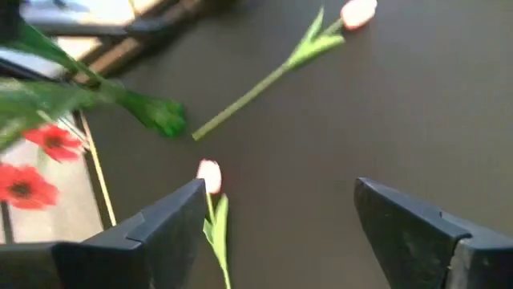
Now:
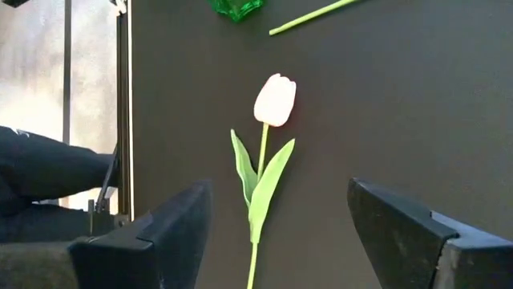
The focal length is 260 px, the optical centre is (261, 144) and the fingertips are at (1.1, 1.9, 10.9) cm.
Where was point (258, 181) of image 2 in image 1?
[214, 227]
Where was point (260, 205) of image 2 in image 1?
[219, 241]
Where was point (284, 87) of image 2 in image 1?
[212, 167]
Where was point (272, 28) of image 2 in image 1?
[194, 132]
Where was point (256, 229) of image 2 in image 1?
[222, 257]
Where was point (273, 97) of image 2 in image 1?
[207, 173]
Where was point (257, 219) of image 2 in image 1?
[221, 249]
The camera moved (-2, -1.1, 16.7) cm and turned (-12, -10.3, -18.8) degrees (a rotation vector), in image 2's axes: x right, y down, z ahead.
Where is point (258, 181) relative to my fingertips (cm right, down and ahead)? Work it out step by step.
Same point in image 1: (214, 227)
Lens distortion: small
Without the rotation = (214, 227) rotated by (12, 10.3, 18.8) degrees = (247, 159)
Parallax in y = 159 - 181 = -22 px
Pixels from centre = 159 - 144 = 15 px
Depth = (focal length · move down - pixels from centre · move ahead) / parallax = (260 · (-1.1) - 15 · 16.7) / (-22) = (-286 - 250.5) / (-22) = -536.5 / (-22) = 24.4 cm
Right of the camera = (x - centre x) · depth / focal length = (258 - 261) · 24.4 / 260 = -0.3 cm
Down from the camera = (y - centre y) · depth / focal length = (181 - 144) · 24.4 / 260 = 3.5 cm
From the fingertips = (right, down, depth) - fingertips = (-0.3, 3.5, 24.4) - (1.1, 1.9, 10.9) = (-1.4, 1.6, 13.5) cm
Between the fingers? no
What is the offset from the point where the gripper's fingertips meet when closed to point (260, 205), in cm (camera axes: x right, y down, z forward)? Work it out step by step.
Same point in image 1: (219, 241)
Lens distortion: small
Without the rotation = (219, 241) rotated by (12, 10.3, 18.8) degrees = (248, 172)
Parallax in y = 172 - 205 = -33 px
Pixels from centre = 172 - 144 = 28 px
Depth = (focal length · move down - pixels from centre · move ahead) / parallax = (260 · (-1.1) - 28 · 16.7) / (-33) = (-286 - 467.6) / (-33) = -753.6 / (-33) = 22.8 cm
Right of the camera = (x - centre x) · depth / focal length = (260 - 261) · 22.8 / 260 = -0.1 cm
Down from the camera = (y - centre y) · depth / focal length = (205 - 144) · 22.8 / 260 = 5.3 cm
From the fingertips = (right, down, depth) - fingertips = (-0.1, 5.3, 22.8) - (1.1, 1.9, 10.9) = (-1.2, 3.4, 11.9) cm
Between the fingers? no
